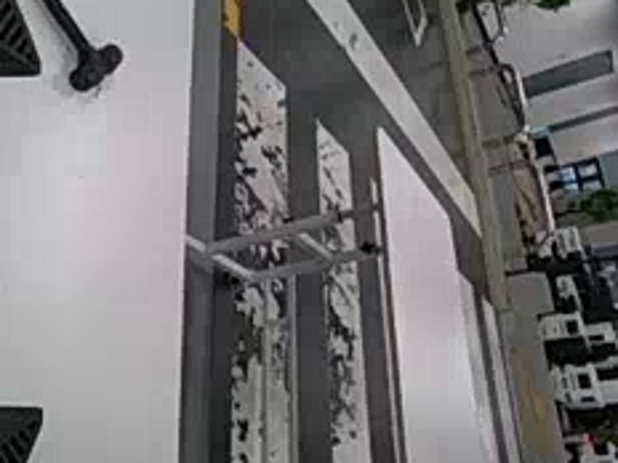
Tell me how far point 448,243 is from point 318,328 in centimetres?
94.1

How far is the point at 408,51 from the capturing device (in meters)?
5.514

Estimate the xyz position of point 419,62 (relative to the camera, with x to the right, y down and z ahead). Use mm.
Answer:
(1069, -1666, 5833)

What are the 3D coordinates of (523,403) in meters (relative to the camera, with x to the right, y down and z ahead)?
(2.142, 1.738, 6.032)

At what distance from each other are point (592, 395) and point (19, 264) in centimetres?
906.0

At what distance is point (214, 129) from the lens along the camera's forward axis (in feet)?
7.010

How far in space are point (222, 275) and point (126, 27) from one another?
1405 mm

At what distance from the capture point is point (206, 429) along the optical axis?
170.7 centimetres

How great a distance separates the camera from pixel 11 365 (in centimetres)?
40.2

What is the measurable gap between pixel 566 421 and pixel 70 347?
30.558 feet

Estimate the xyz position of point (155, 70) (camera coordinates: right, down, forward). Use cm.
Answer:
(-17.6, -18.4, 64.8)

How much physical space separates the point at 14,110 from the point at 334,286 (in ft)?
7.770

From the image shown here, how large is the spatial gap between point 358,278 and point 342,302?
296 mm

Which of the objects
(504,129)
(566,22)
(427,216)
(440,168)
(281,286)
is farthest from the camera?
(566,22)

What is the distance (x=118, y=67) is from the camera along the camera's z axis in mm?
591

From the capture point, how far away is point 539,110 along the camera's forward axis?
10121 millimetres

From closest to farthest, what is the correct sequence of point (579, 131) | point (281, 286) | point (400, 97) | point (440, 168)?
point (281, 286), point (400, 97), point (440, 168), point (579, 131)

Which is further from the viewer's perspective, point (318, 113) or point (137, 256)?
point (318, 113)

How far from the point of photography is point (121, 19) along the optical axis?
61.3 cm

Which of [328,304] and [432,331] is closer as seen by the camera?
[432,331]

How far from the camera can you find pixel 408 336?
4.063 ft

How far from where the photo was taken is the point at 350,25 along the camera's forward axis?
3981mm

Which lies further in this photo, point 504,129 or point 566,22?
point 566,22
